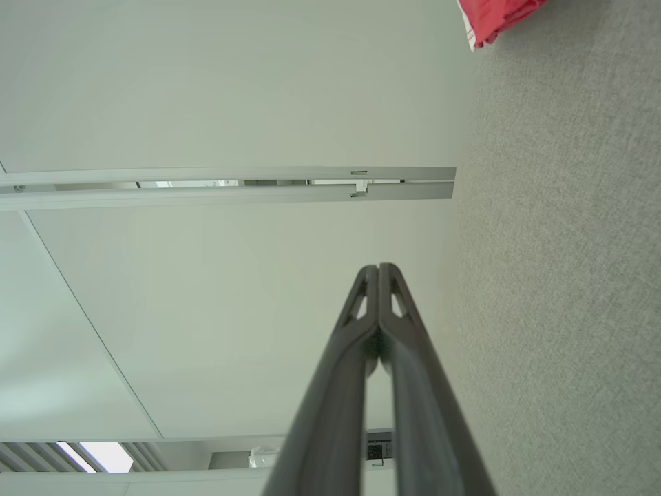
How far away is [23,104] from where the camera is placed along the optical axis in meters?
0.721

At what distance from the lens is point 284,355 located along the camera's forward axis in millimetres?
1096

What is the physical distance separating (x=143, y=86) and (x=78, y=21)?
149 mm

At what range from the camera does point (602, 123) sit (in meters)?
0.159

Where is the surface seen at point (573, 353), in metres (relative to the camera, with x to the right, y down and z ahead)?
(0.145, 0.063, 0.187)

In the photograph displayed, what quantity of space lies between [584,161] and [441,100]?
555 millimetres

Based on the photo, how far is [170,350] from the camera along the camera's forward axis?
109.3cm

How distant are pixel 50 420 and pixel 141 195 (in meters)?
1.112

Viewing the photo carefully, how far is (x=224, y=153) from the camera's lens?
751mm

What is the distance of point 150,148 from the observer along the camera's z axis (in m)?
0.756

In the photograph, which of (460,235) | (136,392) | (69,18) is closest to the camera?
(460,235)

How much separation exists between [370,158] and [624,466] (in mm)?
661

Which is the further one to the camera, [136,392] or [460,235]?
[136,392]

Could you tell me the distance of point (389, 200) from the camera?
0.791 m

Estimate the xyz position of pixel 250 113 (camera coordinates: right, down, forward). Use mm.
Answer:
(-159, -271, 703)

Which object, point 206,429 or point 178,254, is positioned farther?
point 206,429

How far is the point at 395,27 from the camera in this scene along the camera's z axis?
60.1 centimetres

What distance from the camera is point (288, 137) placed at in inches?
28.48

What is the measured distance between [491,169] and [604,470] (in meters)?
0.232

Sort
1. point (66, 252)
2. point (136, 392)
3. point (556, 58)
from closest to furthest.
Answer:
1. point (556, 58)
2. point (66, 252)
3. point (136, 392)

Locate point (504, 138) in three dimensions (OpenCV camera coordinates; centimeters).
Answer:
(14.4, -9.1, 26.8)

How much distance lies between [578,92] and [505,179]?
0.316ft

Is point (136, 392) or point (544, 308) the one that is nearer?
point (544, 308)
